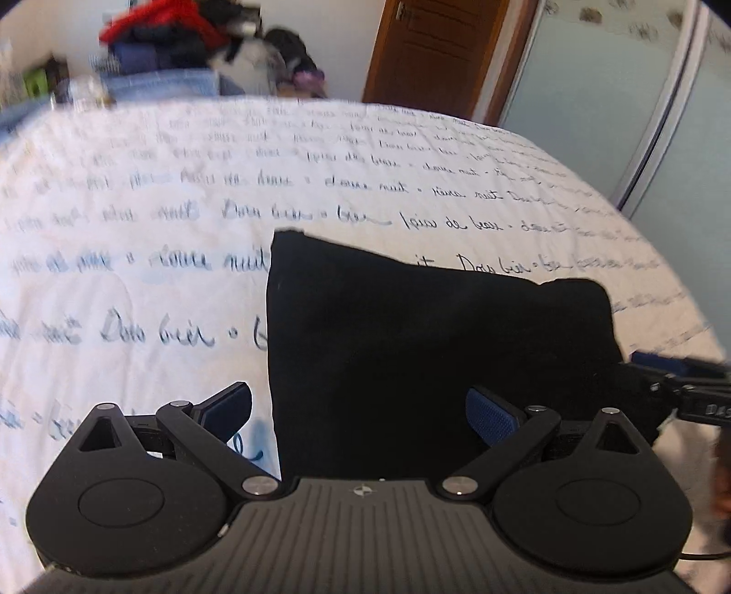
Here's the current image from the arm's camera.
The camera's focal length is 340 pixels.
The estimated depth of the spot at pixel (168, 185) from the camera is 287mm.
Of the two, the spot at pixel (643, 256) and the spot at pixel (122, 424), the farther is the spot at pixel (643, 256).
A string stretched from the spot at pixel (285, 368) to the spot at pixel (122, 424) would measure 100mm.
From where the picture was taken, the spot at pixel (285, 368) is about 171mm away.
